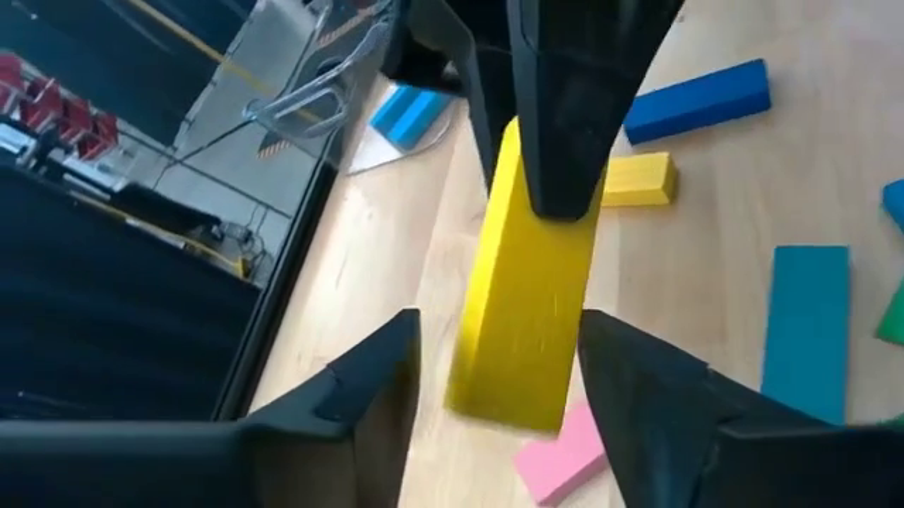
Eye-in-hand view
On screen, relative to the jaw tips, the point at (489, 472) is lower.
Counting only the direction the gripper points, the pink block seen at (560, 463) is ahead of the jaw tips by 6 cm.
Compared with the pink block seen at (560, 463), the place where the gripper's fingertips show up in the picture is higher.
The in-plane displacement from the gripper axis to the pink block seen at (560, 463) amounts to 3 cm right and 9 cm down.
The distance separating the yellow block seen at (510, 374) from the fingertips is 1 cm.
